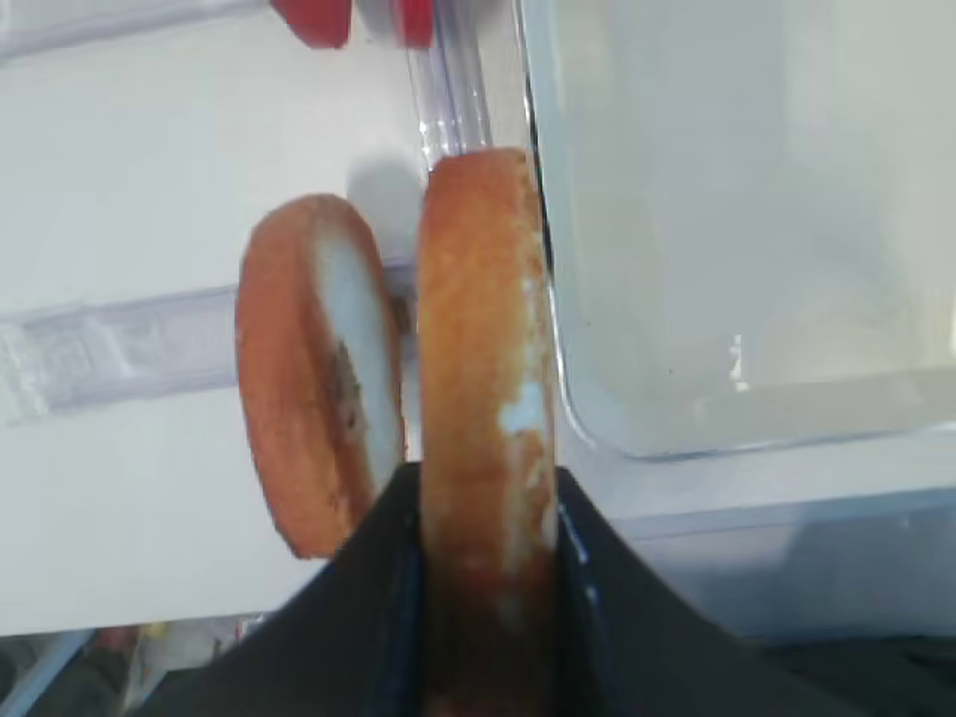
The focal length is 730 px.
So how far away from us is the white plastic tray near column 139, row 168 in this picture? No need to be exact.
The depth is 24 cm.
